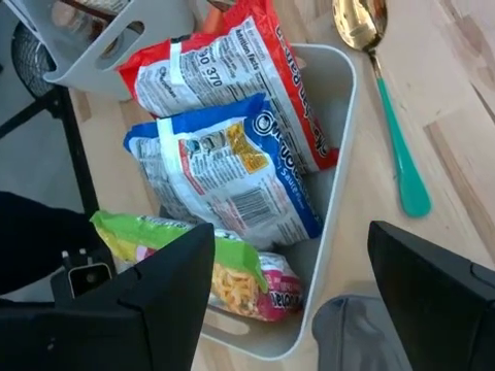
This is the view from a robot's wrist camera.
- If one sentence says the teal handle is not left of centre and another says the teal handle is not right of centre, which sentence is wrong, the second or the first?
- the second
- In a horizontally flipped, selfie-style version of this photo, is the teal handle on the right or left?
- left
